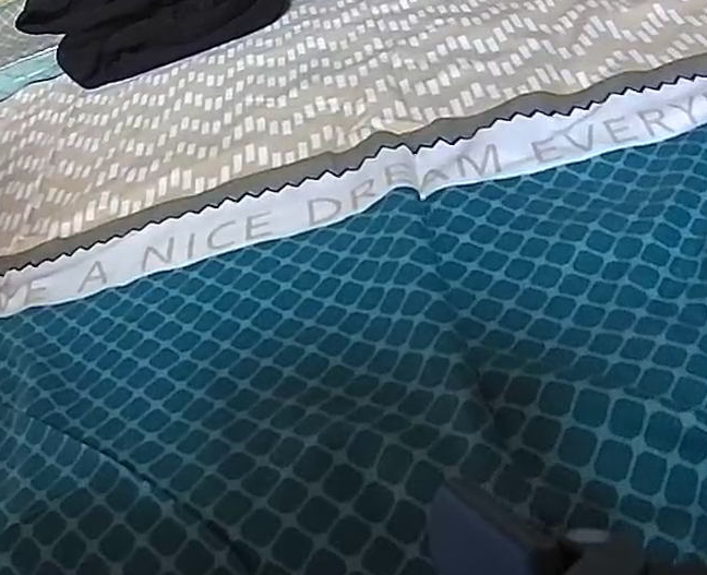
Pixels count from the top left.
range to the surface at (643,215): 292mm
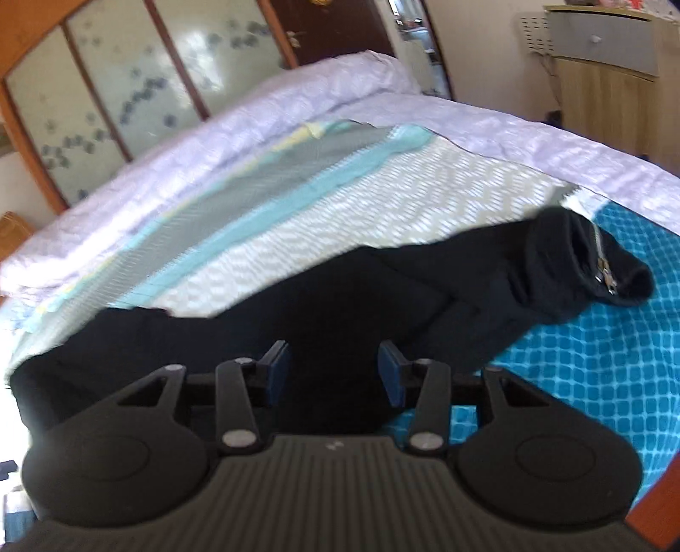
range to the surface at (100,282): 578mm
